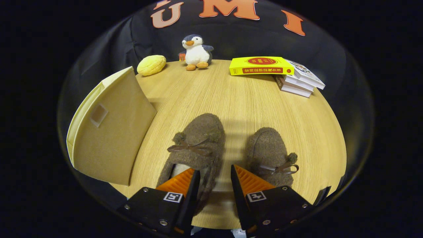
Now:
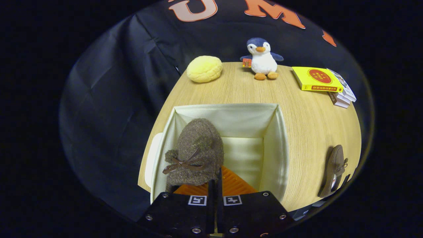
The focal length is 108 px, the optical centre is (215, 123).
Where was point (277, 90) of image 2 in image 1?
[199, 77]
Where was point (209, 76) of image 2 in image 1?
[150, 70]
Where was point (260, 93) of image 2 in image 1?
[181, 79]
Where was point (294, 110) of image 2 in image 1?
[206, 90]
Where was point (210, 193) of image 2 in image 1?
on the gripper
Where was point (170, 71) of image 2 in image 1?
hidden
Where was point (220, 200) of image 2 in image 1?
on the gripper
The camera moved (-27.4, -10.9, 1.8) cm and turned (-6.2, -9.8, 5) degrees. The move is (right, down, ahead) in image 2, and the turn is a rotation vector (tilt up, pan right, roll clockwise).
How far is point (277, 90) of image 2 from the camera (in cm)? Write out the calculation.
Same point in image 1: (199, 77)
Lens distortion: too large to triangulate
Depth by eye ~ 37.7 cm
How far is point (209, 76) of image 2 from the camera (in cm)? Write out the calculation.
Same point in image 1: (150, 70)
Lens distortion: too large to triangulate
Depth by eye ~ 42.6 cm
